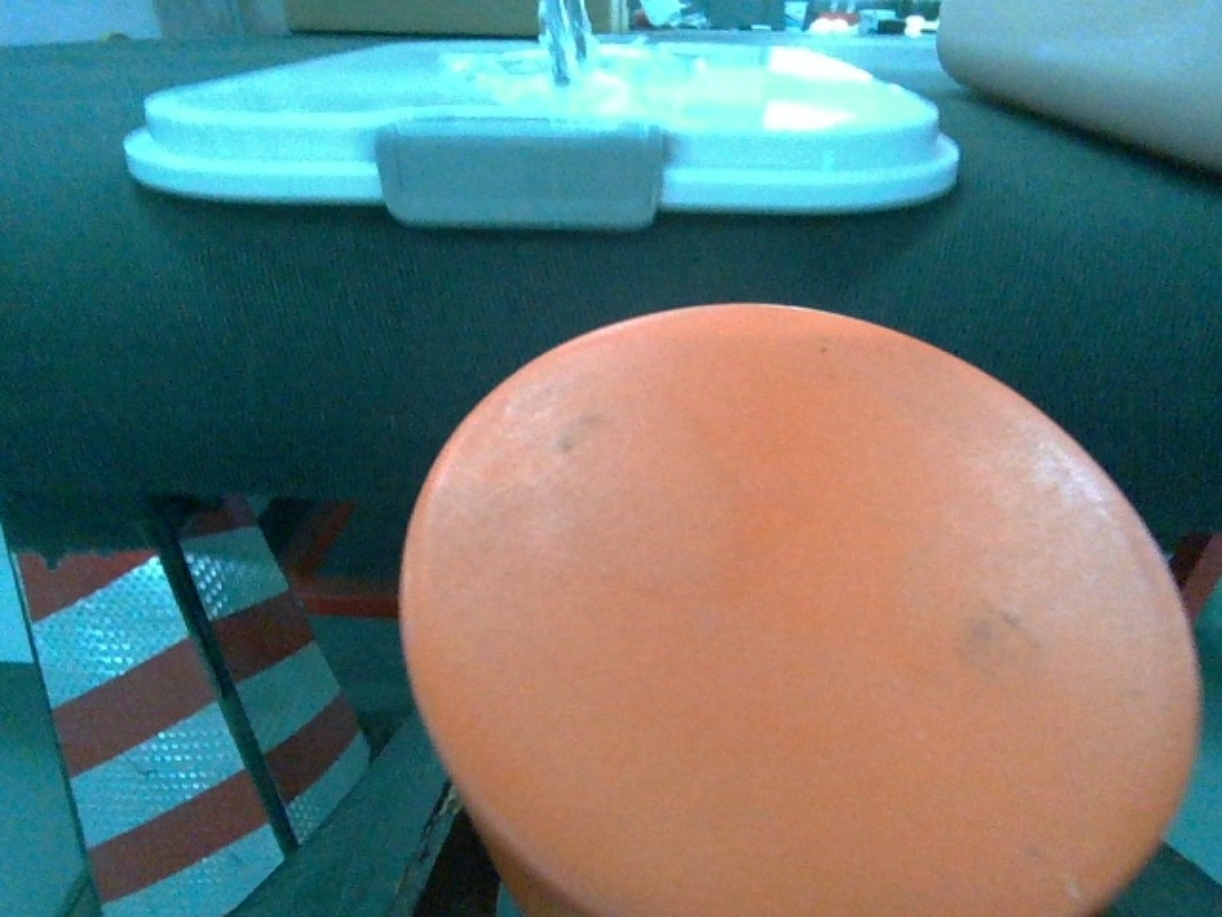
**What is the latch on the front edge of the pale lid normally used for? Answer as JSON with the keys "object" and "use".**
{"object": "latch", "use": "holding the lid shut on a container"}

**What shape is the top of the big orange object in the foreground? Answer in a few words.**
Rounded, like an oval

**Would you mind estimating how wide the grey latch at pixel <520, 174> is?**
around 0.9 inches

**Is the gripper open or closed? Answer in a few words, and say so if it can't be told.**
Can't tell from this photo

